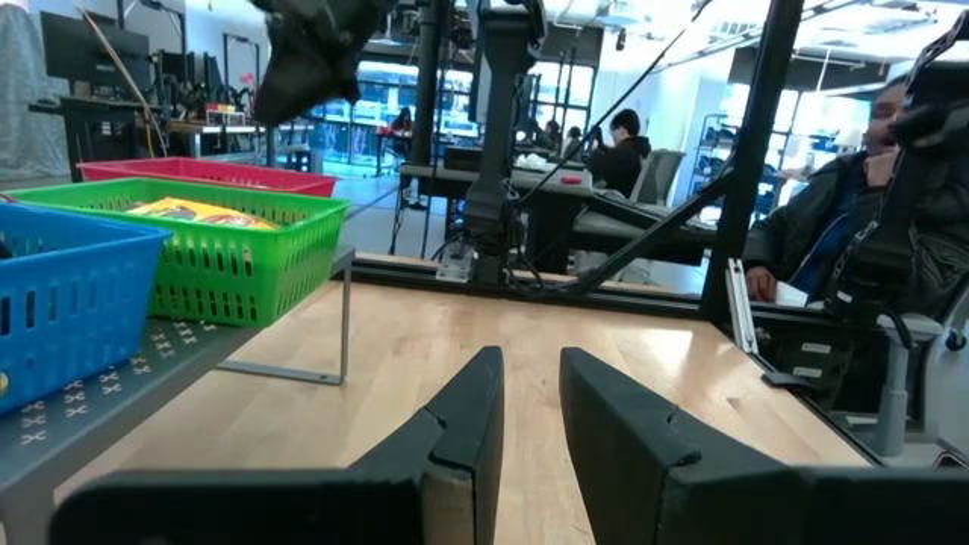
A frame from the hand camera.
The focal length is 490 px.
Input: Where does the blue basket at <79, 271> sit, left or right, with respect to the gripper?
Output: Going by the photo, left.
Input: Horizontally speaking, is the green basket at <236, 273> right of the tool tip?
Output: no
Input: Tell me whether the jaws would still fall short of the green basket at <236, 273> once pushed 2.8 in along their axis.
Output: yes
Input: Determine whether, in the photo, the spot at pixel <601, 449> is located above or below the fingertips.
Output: In the photo, the spot at pixel <601, 449> is below the fingertips.
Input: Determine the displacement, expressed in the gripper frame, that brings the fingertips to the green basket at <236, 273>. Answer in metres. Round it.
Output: Go 0.14 m to the left, 0.03 m down and 0.14 m forward.
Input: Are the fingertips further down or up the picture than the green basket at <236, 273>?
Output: In the picture, the fingertips appear further down.
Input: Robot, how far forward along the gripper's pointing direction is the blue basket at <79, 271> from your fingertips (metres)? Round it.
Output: Approximately 0.07 m.
